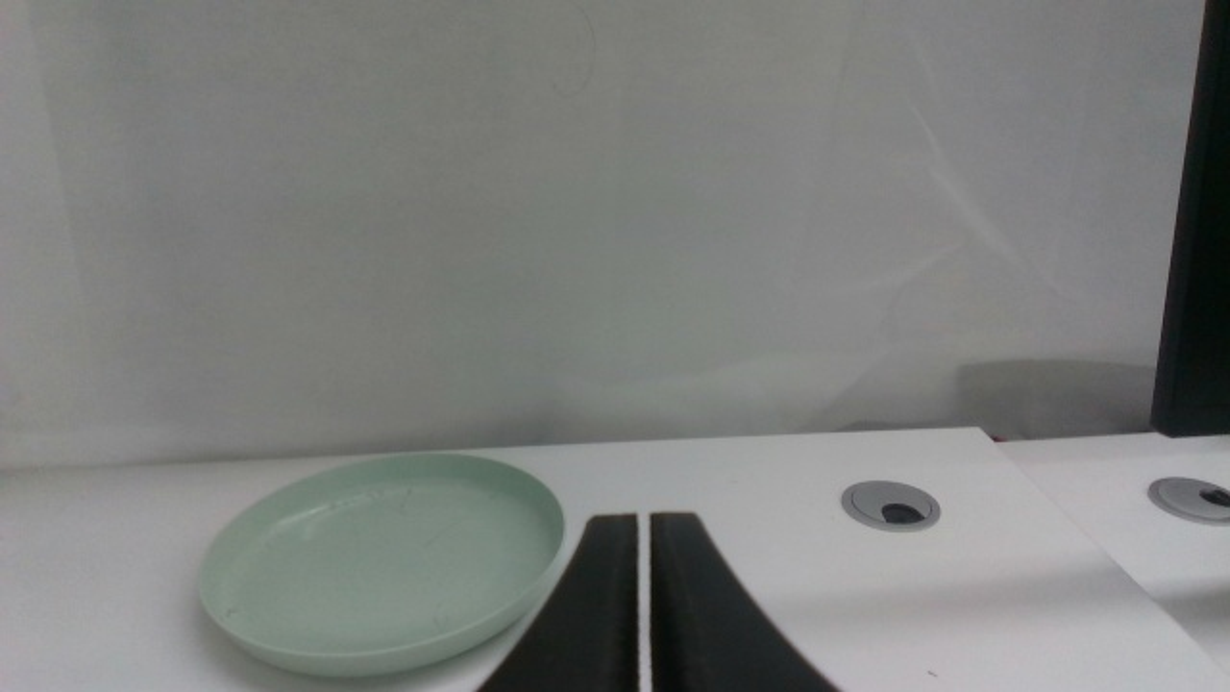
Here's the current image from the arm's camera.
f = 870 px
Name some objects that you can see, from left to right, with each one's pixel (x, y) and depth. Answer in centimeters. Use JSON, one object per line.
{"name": "light green plate", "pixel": [402, 562], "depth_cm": 46.9}
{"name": "gray cable grommet", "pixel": [879, 504], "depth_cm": 51.9}
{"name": "black monitor", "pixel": [1192, 377], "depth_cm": 40.1}
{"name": "gray cable grommet", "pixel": [1196, 500], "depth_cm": 54.6}

